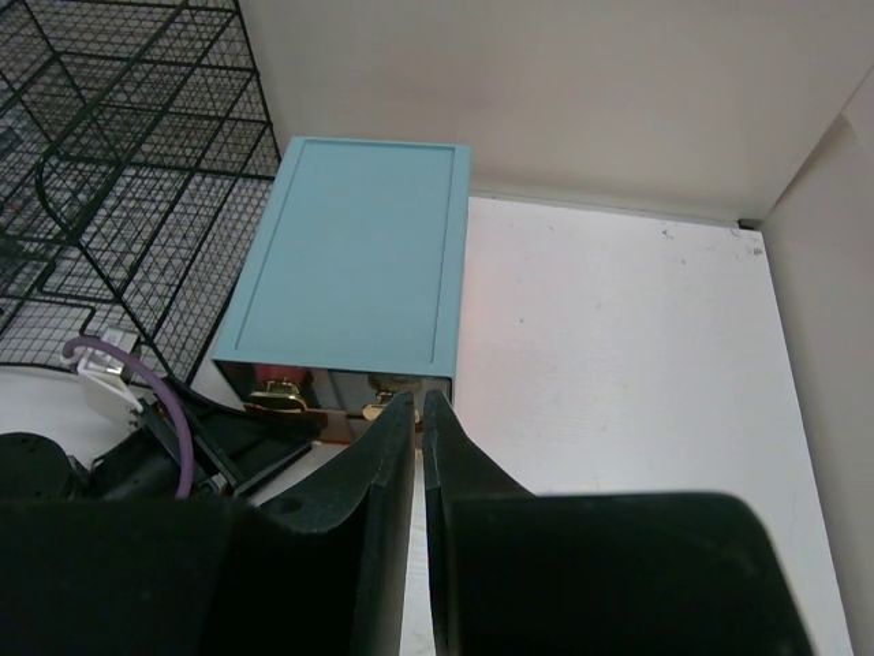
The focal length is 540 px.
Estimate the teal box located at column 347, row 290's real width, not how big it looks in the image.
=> Close to 159 mm.
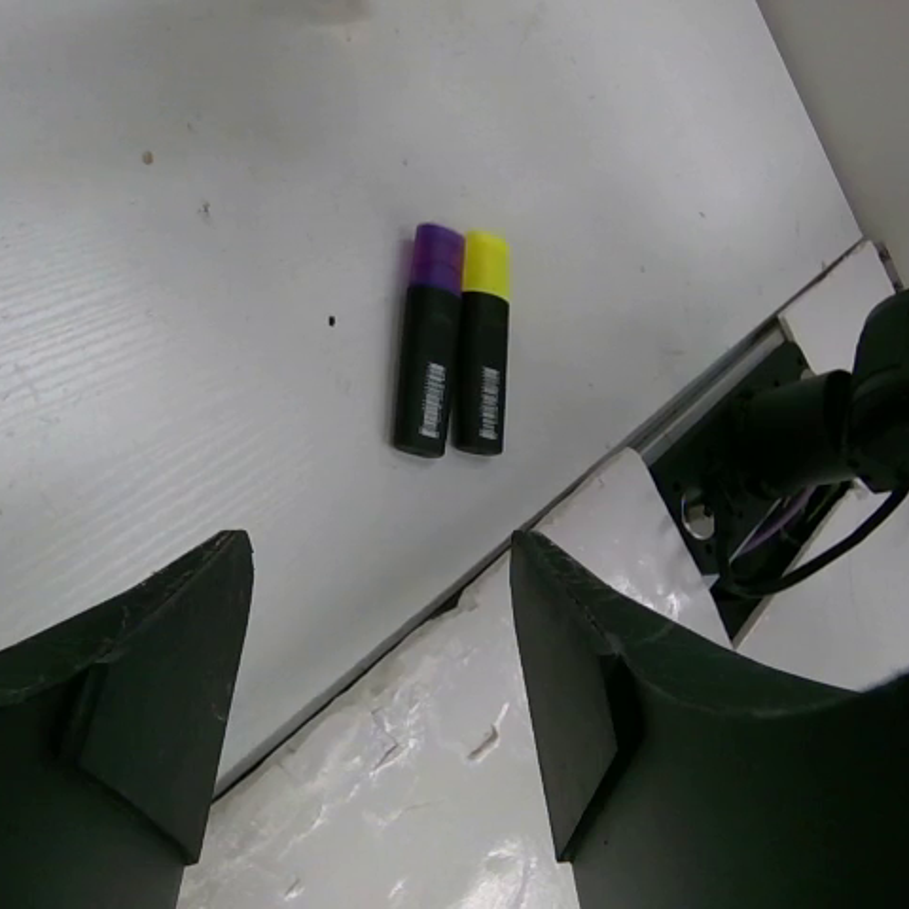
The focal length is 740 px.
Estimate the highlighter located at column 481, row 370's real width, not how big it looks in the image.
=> Close to 23 mm.
